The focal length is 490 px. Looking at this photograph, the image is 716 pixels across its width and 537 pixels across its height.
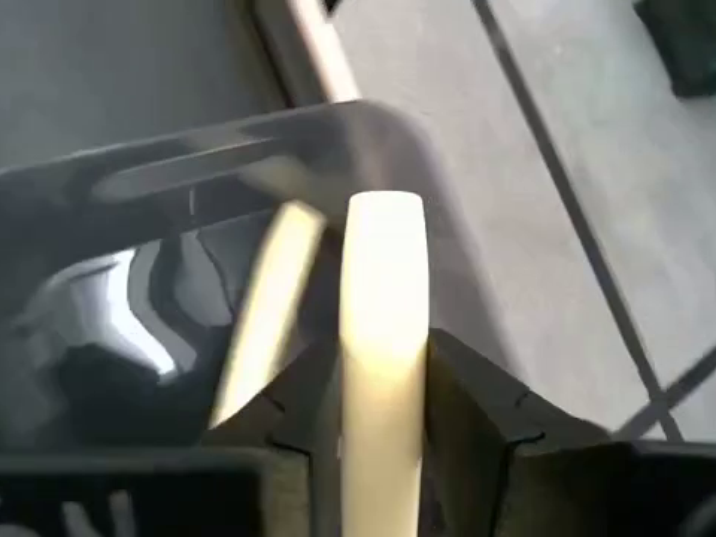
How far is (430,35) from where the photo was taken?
5.035 feet

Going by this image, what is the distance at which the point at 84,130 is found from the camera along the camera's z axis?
192mm

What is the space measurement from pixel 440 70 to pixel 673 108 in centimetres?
127.7

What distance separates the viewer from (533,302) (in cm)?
146.2

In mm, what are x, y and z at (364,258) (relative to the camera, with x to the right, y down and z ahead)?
(1, -2, 100)

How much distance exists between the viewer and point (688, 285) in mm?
1878

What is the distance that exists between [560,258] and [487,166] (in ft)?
1.24

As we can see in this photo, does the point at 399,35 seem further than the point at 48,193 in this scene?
Yes

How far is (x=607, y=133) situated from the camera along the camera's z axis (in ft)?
6.17

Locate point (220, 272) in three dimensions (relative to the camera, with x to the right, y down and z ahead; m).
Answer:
(-0.058, 0.002, 0.202)

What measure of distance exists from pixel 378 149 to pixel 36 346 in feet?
0.46

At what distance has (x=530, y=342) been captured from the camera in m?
1.42

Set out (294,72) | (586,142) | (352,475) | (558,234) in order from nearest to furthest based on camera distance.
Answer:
(352,475) → (294,72) → (558,234) → (586,142)

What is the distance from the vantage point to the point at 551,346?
145.6 centimetres

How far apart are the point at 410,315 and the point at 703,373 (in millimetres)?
2121

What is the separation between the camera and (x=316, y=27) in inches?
9.48

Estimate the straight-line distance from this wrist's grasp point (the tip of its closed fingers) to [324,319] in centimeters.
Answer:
9.5

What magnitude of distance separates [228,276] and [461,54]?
1.59m

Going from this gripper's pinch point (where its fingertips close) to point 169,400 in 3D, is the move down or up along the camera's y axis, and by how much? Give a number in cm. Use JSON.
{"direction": "down", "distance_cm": 3.2}

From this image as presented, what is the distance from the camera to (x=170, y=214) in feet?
0.66

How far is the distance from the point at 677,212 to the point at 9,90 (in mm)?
2273

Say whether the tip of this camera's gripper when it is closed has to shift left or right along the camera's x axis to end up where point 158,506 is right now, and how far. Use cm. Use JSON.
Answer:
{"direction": "left", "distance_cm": 1.9}

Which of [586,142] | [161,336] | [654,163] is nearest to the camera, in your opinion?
[161,336]

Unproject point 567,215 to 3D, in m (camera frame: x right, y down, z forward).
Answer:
(0.691, -0.175, 1.643)

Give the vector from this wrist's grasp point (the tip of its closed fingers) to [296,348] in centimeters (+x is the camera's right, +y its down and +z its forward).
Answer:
(-2.9, 1.3, 8.2)

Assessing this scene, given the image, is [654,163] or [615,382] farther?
[654,163]

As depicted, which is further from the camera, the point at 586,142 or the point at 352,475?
the point at 586,142
